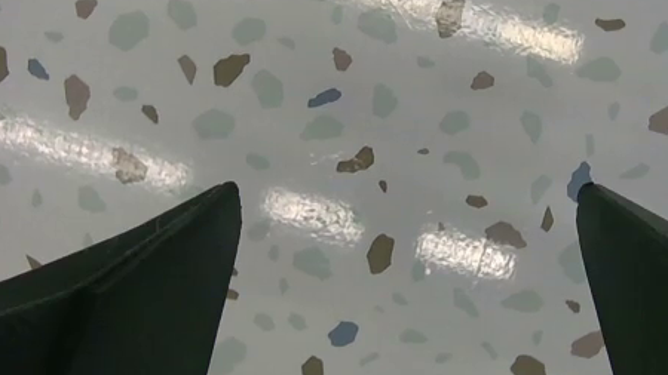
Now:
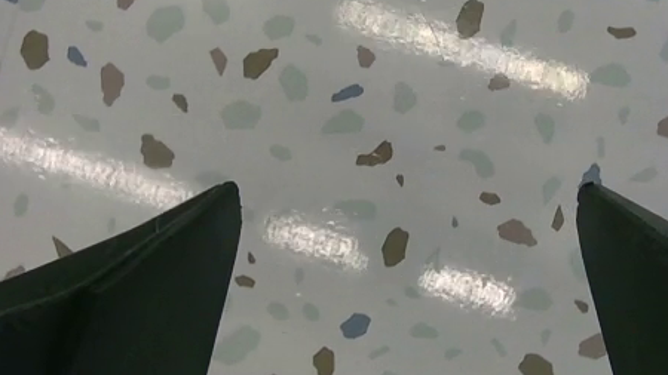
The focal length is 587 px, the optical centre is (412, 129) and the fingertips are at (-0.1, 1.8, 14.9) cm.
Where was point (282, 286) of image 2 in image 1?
[267, 297]
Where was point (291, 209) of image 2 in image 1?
[271, 220]
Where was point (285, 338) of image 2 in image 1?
[272, 349]
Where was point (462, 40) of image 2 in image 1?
[443, 38]
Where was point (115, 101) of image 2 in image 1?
[81, 114]
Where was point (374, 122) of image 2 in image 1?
[354, 127]
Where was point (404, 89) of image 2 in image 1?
[384, 91]
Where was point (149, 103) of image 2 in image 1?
[117, 115]
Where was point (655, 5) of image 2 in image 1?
out of view
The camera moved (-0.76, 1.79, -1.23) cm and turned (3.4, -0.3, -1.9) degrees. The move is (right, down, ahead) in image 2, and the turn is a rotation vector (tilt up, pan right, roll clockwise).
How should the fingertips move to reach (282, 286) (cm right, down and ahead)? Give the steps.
Same point in image 1: (267, 297)
Lens distortion: small
With the camera's turn undone = (267, 297) rotated by (-3.4, 0.3, 1.9) degrees = (261, 330)
Shift in y = 330 - 286 = 44 px
Pixels from centre = 330 - 129 = 201 px
Depth = (focal length * move down - pixels from centre * move ahead) / shift = (587 * 1.79 - 201 * (-1.23)) / 44 = (1050.73 - (-247.23)) / 44 = 1297.96 / 44 = 29.5 cm
Right of the camera = (x - centre x) * depth / focal length = (282 - 412) * 29.5 / 587 = -6.5 cm
Down from the camera = (y - centre y) * depth / focal length = (286 - 129) * 29.5 / 587 = 7.9 cm
Offset = (right, down, depth) - fingertips = (-6.5, 7.9, 29.5) - (-0.1, 1.8, 14.9) = (-6.4, 6.1, 14.6) cm
Between the fingers? no
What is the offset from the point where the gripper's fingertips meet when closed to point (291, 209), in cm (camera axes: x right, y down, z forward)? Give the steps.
Same point in image 1: (271, 220)
Lens distortion: small
With the camera's turn undone = (271, 220) rotated by (-3.4, 0.3, 1.9) degrees = (269, 251)
Shift in y = 251 - 209 = 42 px
Pixels from centre = 251 - 129 = 122 px
Depth = (focal length * move down - pixels from centre * move ahead) / shift = (587 * 1.79 - 122 * (-1.23)) / 42 = (1050.73 - (-150.06)) / 42 = 1200.79 / 42 = 28.6 cm
Right of the camera = (x - centre x) * depth / focal length = (291 - 412) * 28.6 / 587 = -5.9 cm
Down from the camera = (y - centre y) * depth / focal length = (209 - 129) * 28.6 / 587 = 3.9 cm
Offset = (right, down, depth) - fingertips = (-5.9, 3.9, 28.6) - (-0.1, 1.8, 14.9) = (-5.8, 2.1, 13.7) cm
Between the fingers? no
